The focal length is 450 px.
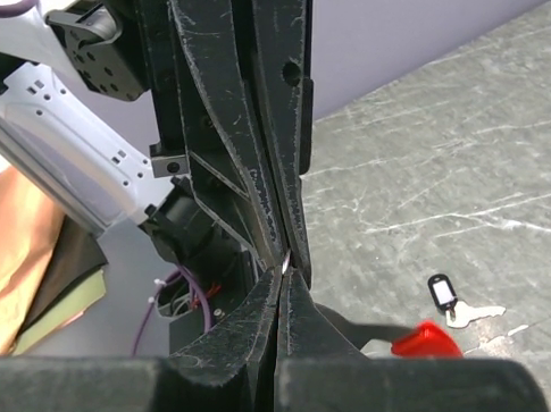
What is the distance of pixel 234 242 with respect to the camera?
1.999ft

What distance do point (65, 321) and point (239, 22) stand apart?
0.672 meters

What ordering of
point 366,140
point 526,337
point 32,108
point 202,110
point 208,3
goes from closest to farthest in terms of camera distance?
1. point 208,3
2. point 202,110
3. point 526,337
4. point 32,108
5. point 366,140

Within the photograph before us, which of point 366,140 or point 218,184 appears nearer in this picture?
point 218,184

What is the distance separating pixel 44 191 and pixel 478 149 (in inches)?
27.61

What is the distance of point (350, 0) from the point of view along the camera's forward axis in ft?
2.363

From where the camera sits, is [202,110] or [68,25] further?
[68,25]

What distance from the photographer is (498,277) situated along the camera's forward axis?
427 millimetres

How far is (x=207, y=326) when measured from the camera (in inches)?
21.64

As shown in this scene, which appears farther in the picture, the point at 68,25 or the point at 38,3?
the point at 38,3

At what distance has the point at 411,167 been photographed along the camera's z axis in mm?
597

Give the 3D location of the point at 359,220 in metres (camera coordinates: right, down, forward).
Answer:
(0.109, 0.019, 0.573)

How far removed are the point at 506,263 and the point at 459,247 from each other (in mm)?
51

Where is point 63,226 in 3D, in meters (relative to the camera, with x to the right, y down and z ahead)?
(-0.435, 0.042, 0.933)

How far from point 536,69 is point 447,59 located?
157 millimetres

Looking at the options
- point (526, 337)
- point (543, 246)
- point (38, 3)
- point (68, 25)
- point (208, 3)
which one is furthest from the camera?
point (543, 246)

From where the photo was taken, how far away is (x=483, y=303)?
416 mm

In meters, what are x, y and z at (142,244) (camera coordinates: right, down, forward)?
(-0.224, 0.066, 0.763)

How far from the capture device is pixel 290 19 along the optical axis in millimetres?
168

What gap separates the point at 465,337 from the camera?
0.401m

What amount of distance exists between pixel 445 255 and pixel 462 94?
301mm

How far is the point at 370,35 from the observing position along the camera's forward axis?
757mm

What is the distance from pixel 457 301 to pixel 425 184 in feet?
0.604
